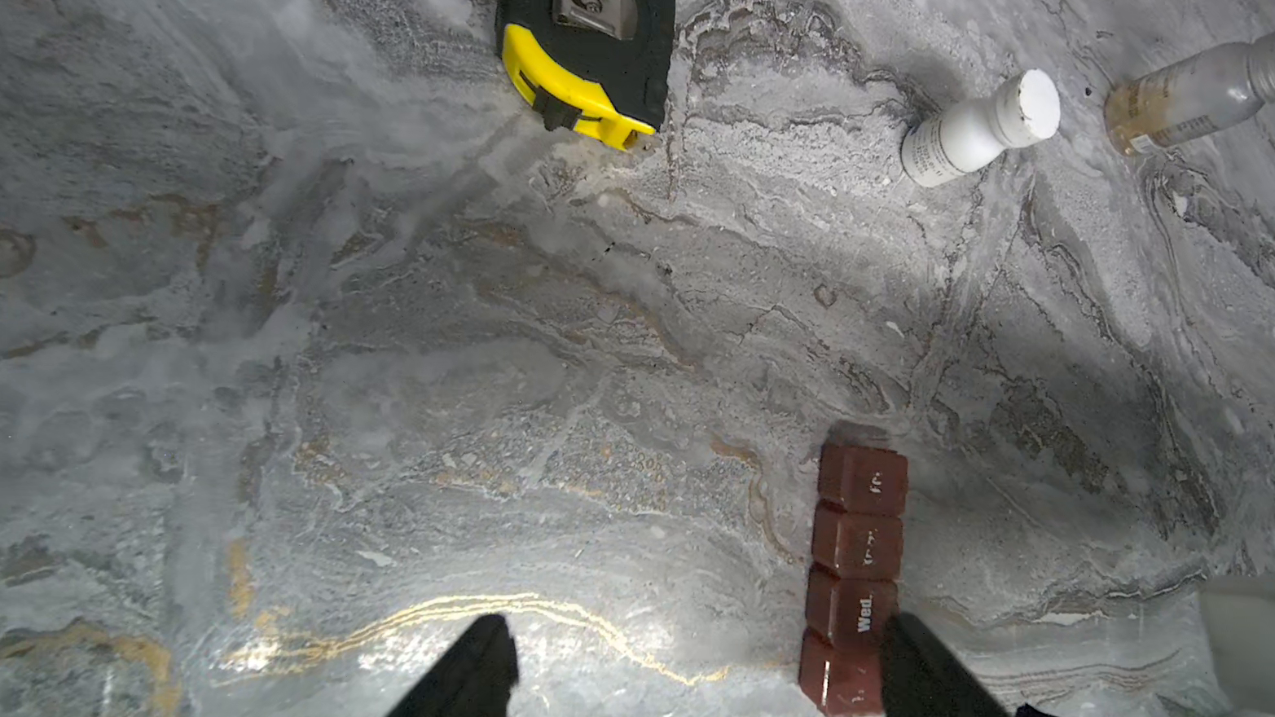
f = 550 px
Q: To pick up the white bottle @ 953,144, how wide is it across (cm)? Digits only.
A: 3.1
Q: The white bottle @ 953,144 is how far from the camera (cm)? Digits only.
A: 28.7
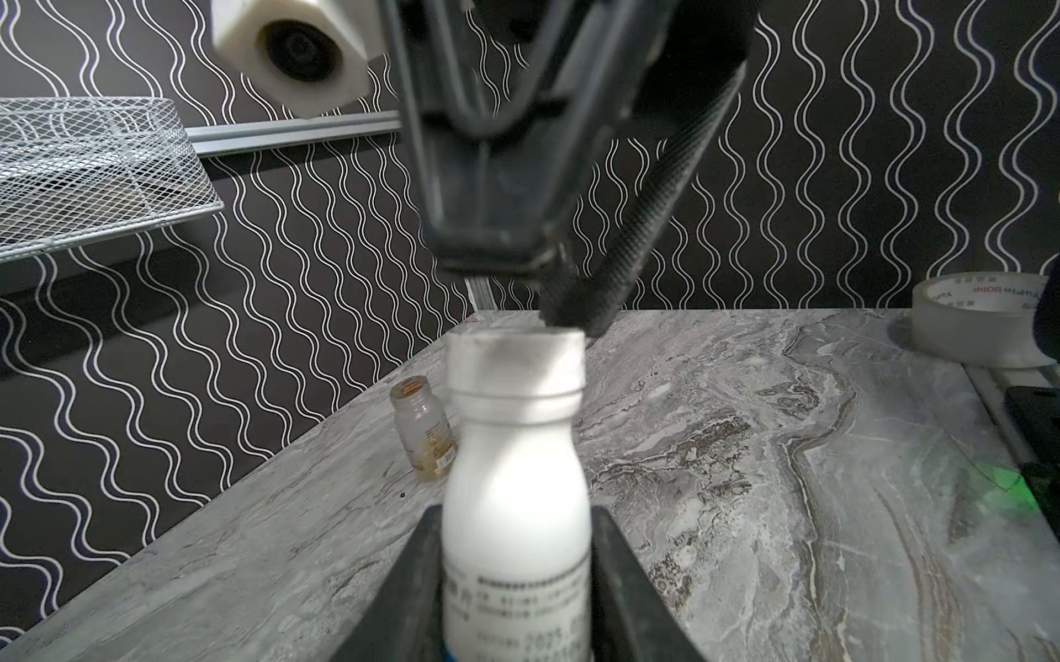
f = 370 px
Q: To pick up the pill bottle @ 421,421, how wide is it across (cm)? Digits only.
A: 4.9
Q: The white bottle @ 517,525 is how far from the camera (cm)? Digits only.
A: 7.0
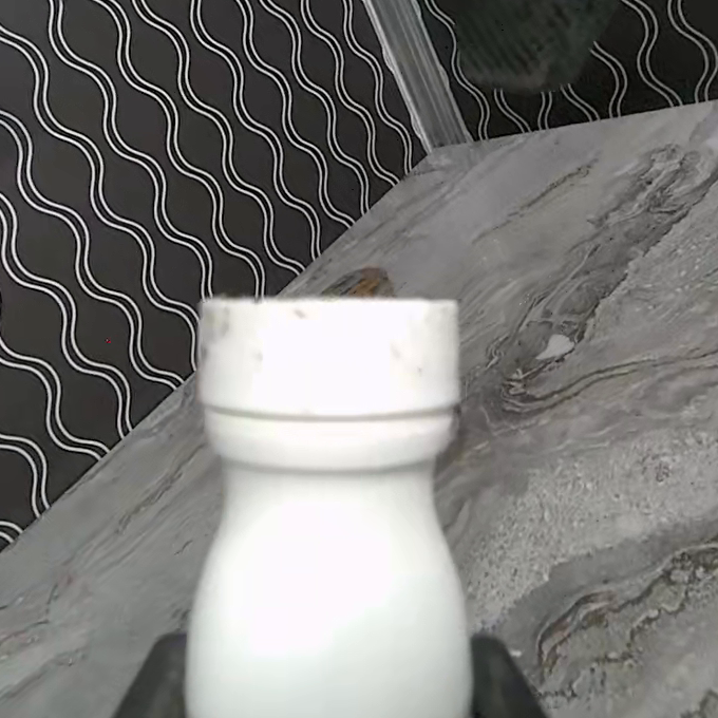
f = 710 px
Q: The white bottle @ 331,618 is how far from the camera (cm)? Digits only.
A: 7.2
